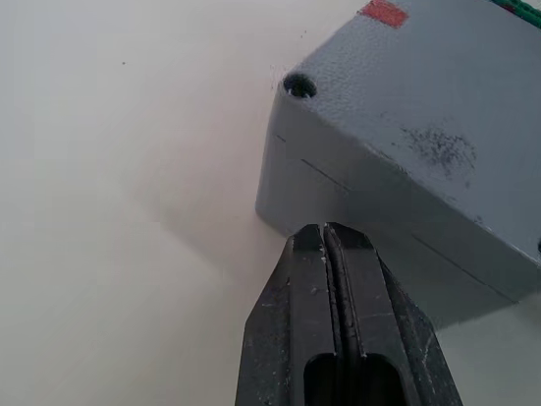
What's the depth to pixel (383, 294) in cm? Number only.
6.7
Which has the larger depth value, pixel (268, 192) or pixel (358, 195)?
pixel (268, 192)
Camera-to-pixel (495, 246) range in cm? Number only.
7.4
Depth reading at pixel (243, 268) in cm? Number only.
12.1
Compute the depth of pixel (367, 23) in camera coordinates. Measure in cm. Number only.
9.9
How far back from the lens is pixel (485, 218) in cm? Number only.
7.4
